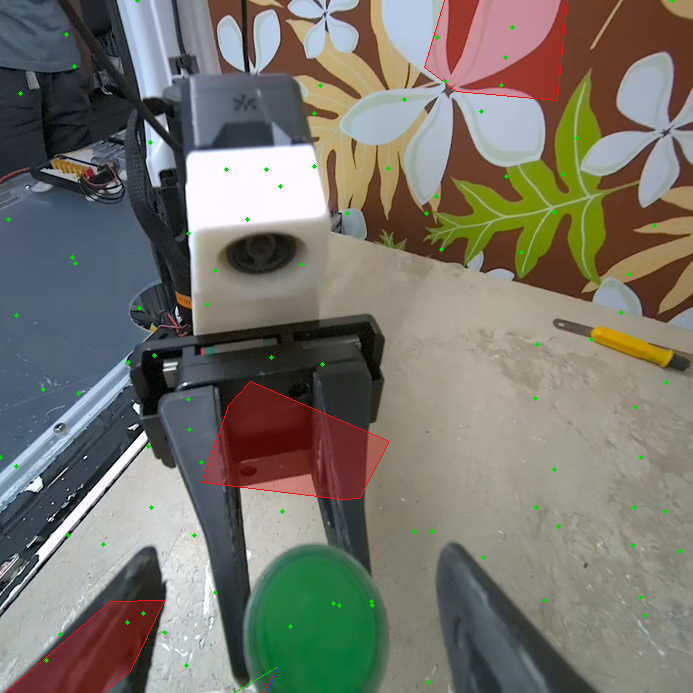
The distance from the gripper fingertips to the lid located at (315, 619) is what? approximately 0.011 m
